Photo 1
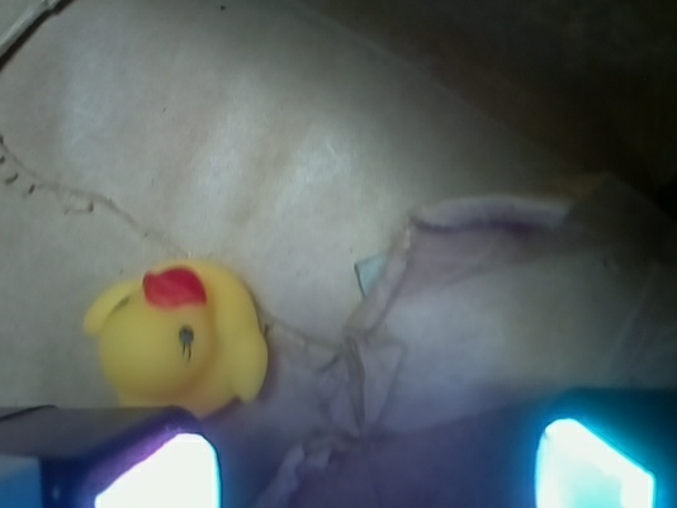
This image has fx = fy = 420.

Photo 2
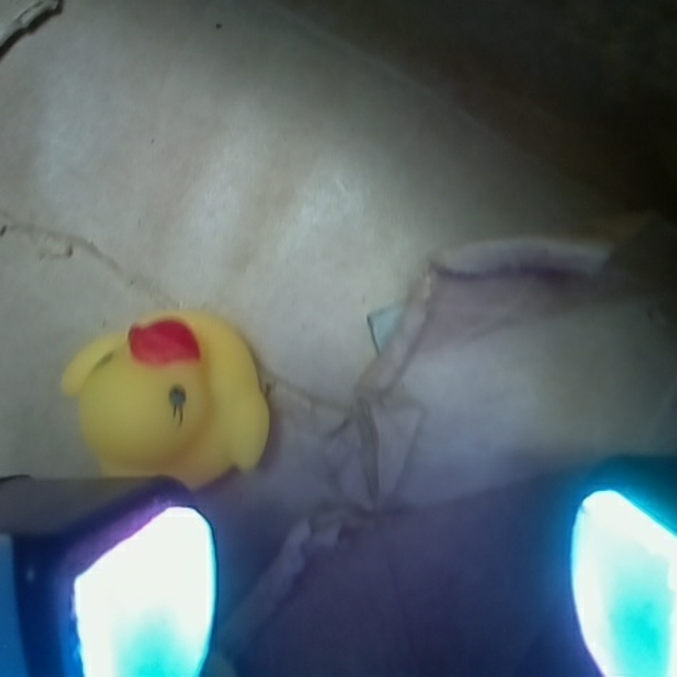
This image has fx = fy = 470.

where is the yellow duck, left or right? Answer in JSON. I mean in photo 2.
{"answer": "left"}

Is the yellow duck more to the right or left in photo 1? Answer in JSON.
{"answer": "left"}

